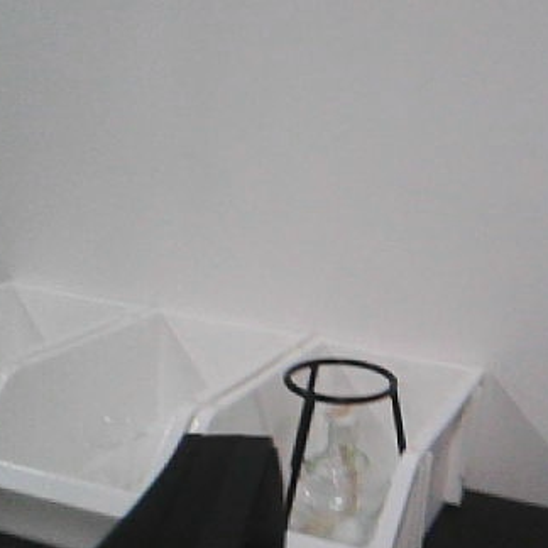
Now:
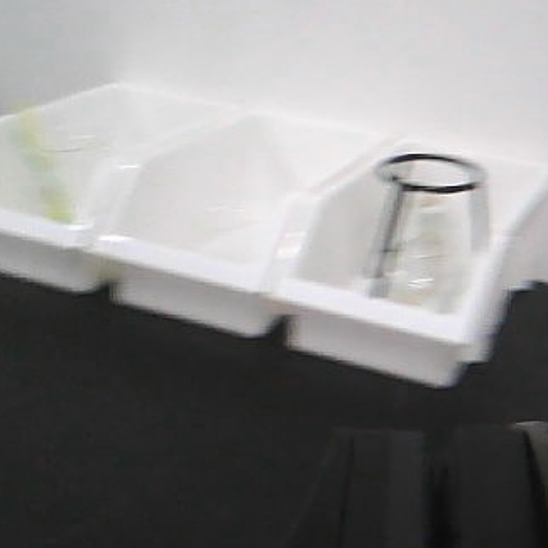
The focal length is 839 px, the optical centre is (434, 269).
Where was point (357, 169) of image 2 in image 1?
[263, 375]
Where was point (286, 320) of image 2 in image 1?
out of view
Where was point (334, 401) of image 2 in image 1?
out of view
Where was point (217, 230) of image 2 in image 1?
[108, 443]
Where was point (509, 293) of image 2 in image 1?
[435, 508]
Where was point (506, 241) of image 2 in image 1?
[424, 458]
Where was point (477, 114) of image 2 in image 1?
[398, 312]
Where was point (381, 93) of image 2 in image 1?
[296, 291]
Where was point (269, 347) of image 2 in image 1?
out of view
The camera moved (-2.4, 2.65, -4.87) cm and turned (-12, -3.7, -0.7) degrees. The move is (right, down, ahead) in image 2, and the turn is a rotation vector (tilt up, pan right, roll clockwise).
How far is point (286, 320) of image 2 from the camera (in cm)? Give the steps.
In image 1: out of view, so can't triangulate
Depth by eye ≈ 68.1 cm
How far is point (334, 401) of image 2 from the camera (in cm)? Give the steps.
In image 1: out of view, so can't triangulate
Depth by eye ≈ 59.3 cm
